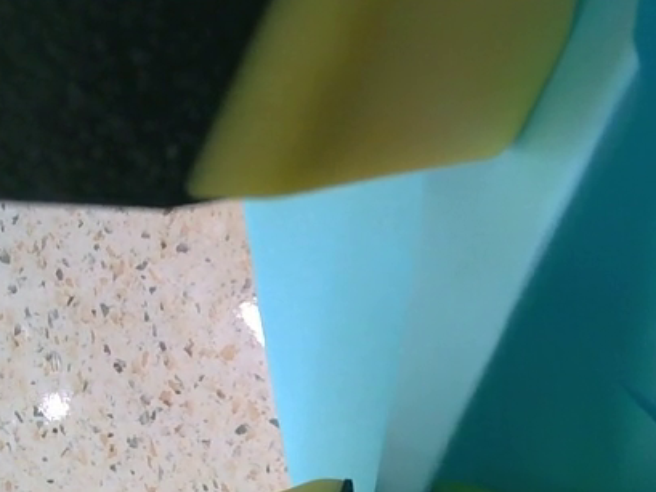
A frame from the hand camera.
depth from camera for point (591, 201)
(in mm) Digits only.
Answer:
84
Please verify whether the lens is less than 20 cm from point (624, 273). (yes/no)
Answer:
yes
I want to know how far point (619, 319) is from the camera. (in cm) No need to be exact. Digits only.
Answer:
8
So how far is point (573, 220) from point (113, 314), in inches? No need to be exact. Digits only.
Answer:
4
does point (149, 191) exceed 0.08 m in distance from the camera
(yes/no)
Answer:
no
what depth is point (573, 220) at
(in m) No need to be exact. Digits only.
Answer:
0.09
